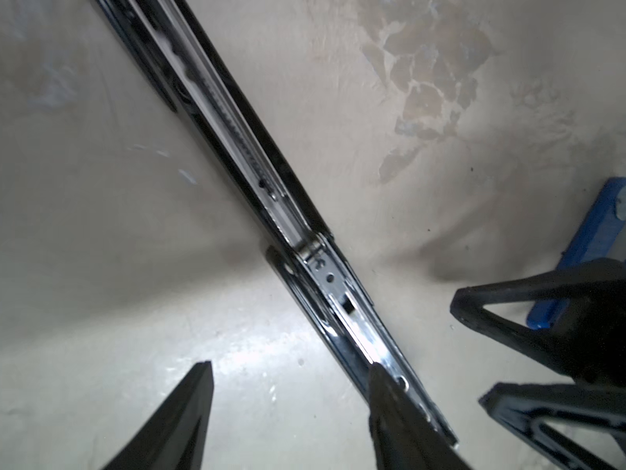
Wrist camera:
For the log: distance between the spot at (504, 236) and the spot at (438, 270)?
1) 3.1 cm 2) 1.5 cm 3) 6.5 cm 4) 0.7 cm
Answer: 3)
Give the depth of the spot at (190, 334) relative to the camera.
1) 22.8 cm 2) 12.8 cm 3) 40.6 cm 4) 72.4 cm
Answer: 2)
The spot at (434, 385) vs the spot at (51, 23): how much deeper into the scene is the first?
1) 25.1 cm 2) 16.8 cm 3) 11.2 cm 4) 7.5 cm
Answer: 3)
